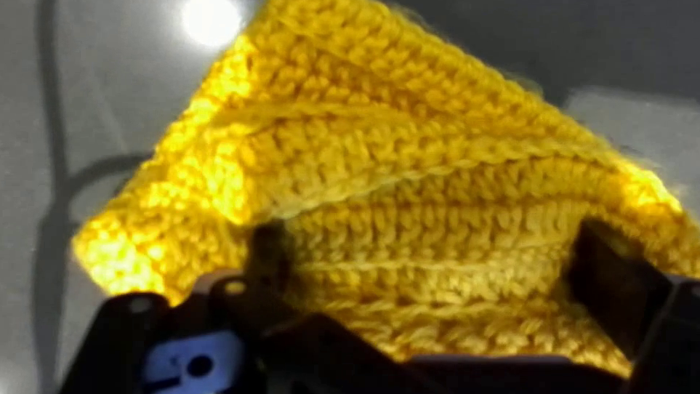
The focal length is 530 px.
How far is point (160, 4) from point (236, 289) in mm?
120

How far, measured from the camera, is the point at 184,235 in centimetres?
13.6

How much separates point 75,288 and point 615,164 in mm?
188

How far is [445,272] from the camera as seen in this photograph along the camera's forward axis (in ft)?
0.462

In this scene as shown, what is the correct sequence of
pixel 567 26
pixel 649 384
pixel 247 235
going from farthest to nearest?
pixel 567 26, pixel 247 235, pixel 649 384

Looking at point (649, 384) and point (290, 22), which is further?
point (290, 22)

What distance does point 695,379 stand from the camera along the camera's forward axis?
0.086 m

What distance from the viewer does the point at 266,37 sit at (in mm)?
148

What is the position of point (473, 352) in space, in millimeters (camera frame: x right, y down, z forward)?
(31, 39, 137)

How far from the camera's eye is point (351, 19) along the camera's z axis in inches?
5.83

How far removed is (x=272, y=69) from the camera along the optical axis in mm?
148

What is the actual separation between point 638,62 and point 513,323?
0.103m

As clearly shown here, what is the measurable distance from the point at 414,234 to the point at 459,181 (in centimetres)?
1.9

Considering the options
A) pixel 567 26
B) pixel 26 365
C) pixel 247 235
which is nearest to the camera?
pixel 247 235

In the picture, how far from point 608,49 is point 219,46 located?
5.23 inches

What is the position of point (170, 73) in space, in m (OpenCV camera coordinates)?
(-0.064, -0.044, 0.186)

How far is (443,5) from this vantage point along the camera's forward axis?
0.181 metres

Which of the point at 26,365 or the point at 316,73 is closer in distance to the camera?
the point at 316,73

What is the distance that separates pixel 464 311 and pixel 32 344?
0.164m

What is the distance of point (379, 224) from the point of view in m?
0.139

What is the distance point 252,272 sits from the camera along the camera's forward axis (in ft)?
0.423

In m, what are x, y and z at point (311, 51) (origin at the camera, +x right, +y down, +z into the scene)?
(-0.011, -0.041, 0.149)

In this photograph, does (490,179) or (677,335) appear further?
(490,179)
